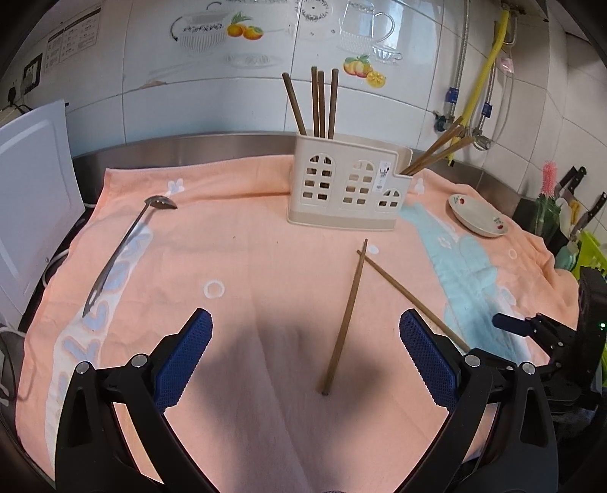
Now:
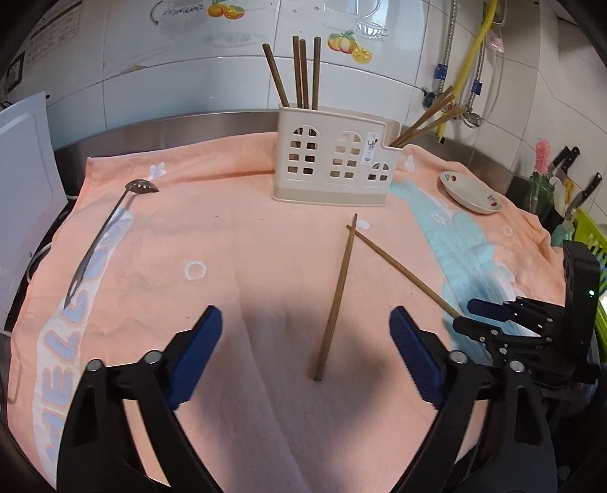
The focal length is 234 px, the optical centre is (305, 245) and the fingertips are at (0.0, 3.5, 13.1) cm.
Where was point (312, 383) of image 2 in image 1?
[319, 398]
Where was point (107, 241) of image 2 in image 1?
[128, 255]
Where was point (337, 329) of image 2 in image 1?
[344, 349]
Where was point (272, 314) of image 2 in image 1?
[286, 336]
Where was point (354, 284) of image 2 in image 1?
[361, 308]
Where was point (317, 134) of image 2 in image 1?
[332, 162]
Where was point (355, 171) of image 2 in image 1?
[367, 198]
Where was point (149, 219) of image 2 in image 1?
[168, 235]
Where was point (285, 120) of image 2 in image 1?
[302, 147]
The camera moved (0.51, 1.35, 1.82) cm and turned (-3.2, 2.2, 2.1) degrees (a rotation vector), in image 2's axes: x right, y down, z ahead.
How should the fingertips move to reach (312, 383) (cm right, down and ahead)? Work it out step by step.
Same point in image 1: (319, 398)
Lens distortion: too large to triangulate
Estimated depth ≈ 16.0 cm
Right of the camera ≈ 0.5 cm
Down from the camera ≈ 10.9 cm
Offset = (right, down, depth) − fingertips = (0.5, 10.9, 16.0) − (0.0, 3.5, 13.1) = (0.5, 7.4, 2.9) cm
Would the fingertips close on that exact spot? no
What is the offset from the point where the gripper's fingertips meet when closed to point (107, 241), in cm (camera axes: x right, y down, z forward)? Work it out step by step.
Same point in image 1: (128, 255)
Lens distortion: too large to triangulate
Estimated depth ≈ 21.7 cm
Right of the camera ≈ -25.1 cm
Down from the camera ≈ -0.4 cm
Offset = (right, down, depth) − fingertips = (-25.1, -0.4, 21.7) − (0.0, 3.5, 13.1) = (-25.1, -3.9, 8.6) cm
Would the fingertips close on that exact spot? no
